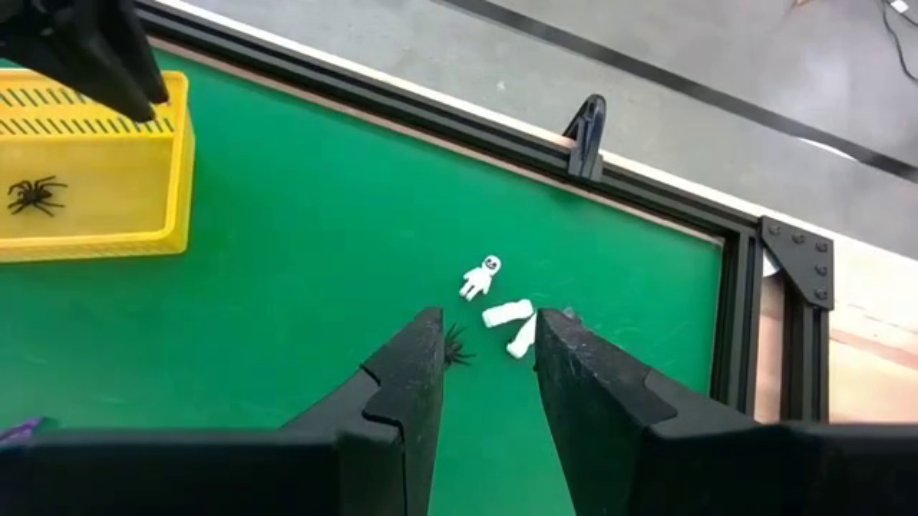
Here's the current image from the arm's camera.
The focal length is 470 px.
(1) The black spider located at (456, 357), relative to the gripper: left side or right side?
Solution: Left.
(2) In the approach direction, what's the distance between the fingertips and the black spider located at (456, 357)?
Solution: 16.9 cm.
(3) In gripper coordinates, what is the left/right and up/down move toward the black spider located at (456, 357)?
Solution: 1.1 cm to the left, 11.5 cm down.
